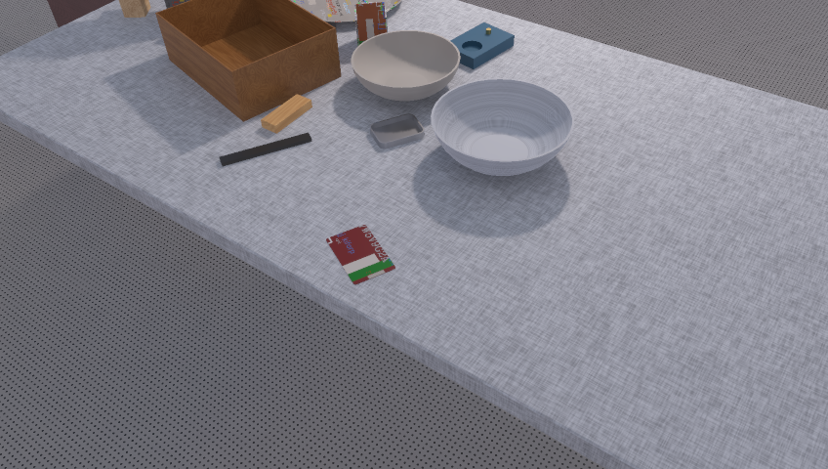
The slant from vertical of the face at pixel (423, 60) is 52°.
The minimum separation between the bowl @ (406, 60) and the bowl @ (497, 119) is 0.042m.
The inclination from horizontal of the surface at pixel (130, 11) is 90°.
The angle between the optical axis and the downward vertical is 46°.
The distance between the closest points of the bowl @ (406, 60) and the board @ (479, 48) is 0.030m.
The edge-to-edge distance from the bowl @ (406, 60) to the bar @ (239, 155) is 0.111m.
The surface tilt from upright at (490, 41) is 89°.
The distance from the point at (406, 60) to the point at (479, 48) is 0.123m.
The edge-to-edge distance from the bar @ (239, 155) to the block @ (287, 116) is 0.024m.
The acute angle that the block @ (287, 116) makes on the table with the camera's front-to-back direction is 37°.
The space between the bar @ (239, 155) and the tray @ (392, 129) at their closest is 0.083m.
